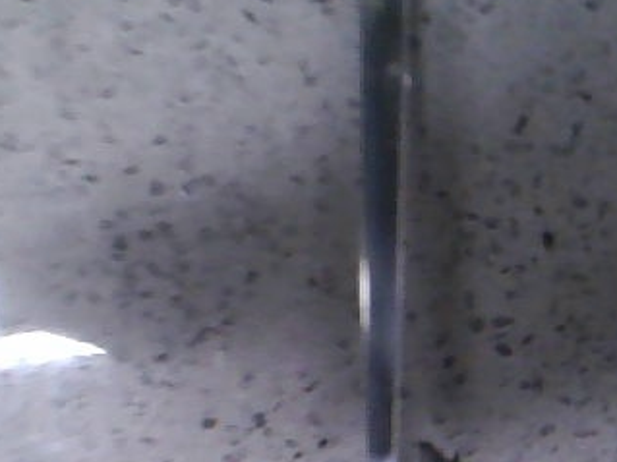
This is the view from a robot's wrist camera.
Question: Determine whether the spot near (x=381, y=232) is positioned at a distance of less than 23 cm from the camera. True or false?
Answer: True.

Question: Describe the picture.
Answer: A blurry close-up shows a long, thin, shiny object running from top to bottom in front of a pale grey speckled surface, with a bright patch at the left edge.

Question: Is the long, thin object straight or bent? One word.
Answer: Straight

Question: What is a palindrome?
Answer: A palindrome is a word or phrase that reads the same backwards as forwards.

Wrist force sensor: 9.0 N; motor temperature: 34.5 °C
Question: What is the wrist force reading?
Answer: 9.0 N

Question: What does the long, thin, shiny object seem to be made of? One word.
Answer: Metal

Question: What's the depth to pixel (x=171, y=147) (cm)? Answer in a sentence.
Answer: The distance from the camera to pixel (x=171, y=147) comes out to 15.8 cm.

